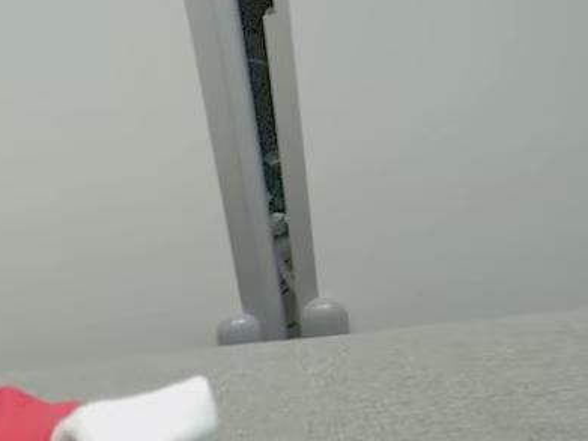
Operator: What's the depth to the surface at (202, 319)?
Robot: The camera is 65.2 centimeters from the surface at (202, 319).
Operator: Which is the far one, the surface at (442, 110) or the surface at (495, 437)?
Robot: The surface at (442, 110) is more distant.
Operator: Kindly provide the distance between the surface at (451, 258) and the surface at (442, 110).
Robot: approx 11.8 centimeters
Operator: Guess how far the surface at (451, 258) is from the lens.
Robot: Roughly 65.3 centimeters from the viewpoint.
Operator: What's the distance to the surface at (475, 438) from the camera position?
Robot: About 27.2 centimeters from the camera.
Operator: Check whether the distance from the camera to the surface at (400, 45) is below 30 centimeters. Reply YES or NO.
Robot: NO
